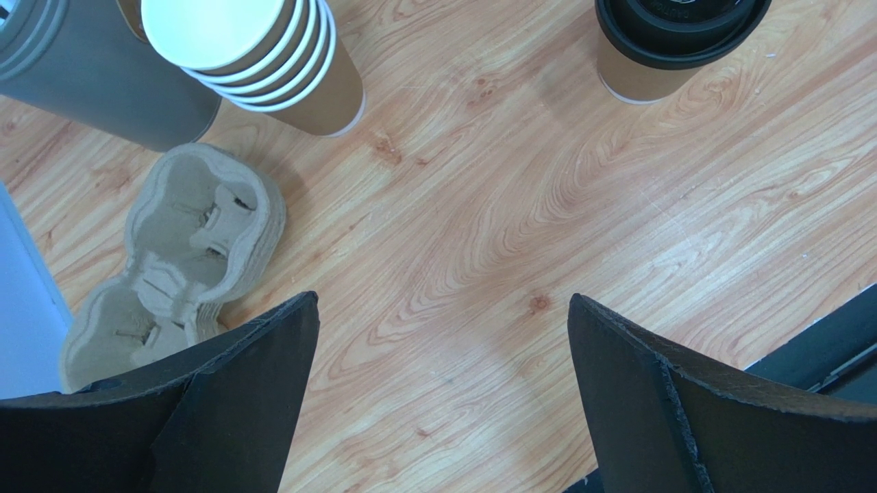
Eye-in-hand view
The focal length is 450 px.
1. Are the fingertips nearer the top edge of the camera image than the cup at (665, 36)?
No.
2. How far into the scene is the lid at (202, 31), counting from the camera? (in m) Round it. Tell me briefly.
Depth: 0.22 m.
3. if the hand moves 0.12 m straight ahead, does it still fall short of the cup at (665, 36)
yes
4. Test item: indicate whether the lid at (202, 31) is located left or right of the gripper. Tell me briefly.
Should be left.
